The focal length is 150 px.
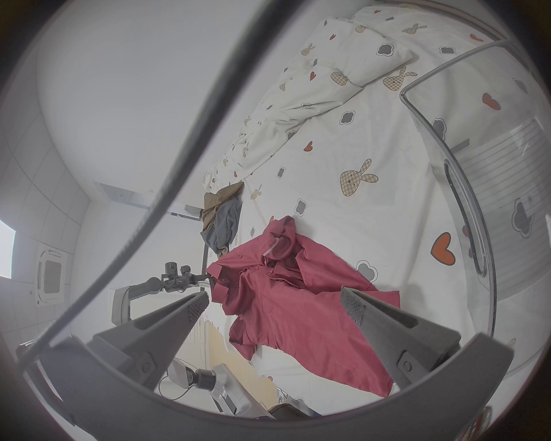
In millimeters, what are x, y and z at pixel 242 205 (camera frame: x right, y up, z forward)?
(-171, 81, 762)

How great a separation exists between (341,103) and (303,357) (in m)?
0.628

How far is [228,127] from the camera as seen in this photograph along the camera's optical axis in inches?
39.78

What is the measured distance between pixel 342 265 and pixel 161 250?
360.5cm

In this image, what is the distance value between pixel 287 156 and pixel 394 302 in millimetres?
509

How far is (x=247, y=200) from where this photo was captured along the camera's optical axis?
2.374ft

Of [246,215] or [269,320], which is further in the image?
[246,215]

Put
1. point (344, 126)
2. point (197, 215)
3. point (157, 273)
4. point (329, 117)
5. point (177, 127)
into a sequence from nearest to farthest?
1. point (344, 126)
2. point (329, 117)
3. point (177, 127)
4. point (157, 273)
5. point (197, 215)

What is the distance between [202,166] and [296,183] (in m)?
1.383

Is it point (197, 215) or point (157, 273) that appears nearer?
point (157, 273)

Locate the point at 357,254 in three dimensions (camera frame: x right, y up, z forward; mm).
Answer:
(145, -58, 240)

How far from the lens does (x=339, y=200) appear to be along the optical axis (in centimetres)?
29.8

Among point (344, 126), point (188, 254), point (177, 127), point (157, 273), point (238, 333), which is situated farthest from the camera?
point (188, 254)

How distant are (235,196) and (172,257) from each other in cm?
292.5

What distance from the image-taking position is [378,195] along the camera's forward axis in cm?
22.7

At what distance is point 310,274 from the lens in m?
0.282

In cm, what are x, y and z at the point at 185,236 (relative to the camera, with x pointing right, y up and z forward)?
(-208.6, -35.3, 312.5)

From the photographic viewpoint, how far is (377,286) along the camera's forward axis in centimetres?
19.8

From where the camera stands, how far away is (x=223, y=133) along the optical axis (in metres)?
1.065

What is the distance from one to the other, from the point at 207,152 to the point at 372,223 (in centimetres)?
144.1

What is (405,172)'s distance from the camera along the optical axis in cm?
18.8

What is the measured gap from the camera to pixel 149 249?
8.436ft

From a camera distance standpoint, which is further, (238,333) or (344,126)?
(238,333)
